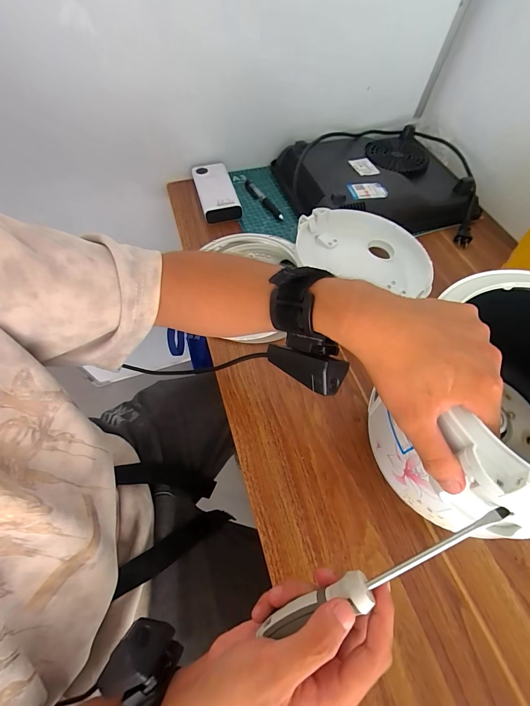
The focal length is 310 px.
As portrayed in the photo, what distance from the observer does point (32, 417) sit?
0.27m

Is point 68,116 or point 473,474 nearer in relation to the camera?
point 473,474

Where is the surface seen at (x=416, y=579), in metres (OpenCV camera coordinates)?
(0.148, 0.223, 0.270)

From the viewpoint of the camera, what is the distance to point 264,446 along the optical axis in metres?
0.35

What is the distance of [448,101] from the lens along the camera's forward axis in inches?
26.35

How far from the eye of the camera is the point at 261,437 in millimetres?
361

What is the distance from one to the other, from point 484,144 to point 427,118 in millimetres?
176

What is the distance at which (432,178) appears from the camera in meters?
0.60

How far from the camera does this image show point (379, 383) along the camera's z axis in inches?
7.83

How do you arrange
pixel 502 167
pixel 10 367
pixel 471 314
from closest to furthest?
pixel 471 314
pixel 10 367
pixel 502 167

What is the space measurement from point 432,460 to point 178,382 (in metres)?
0.51

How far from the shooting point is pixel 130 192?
4.108 feet

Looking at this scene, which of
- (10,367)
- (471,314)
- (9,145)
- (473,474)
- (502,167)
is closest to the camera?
(473,474)

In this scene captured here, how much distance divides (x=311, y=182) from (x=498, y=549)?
621 millimetres

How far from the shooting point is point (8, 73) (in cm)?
121.5

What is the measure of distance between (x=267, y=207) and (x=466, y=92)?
47.4 centimetres

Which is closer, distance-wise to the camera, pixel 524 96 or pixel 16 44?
pixel 524 96

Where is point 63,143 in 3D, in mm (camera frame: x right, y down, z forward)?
(-718, -736, 1259)

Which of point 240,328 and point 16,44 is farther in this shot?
point 16,44

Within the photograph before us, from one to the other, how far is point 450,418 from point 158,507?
1.303 ft

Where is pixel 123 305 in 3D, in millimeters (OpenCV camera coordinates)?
(-121, -38, 285)

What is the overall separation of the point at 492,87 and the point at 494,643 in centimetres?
92.0

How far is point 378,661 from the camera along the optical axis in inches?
6.37
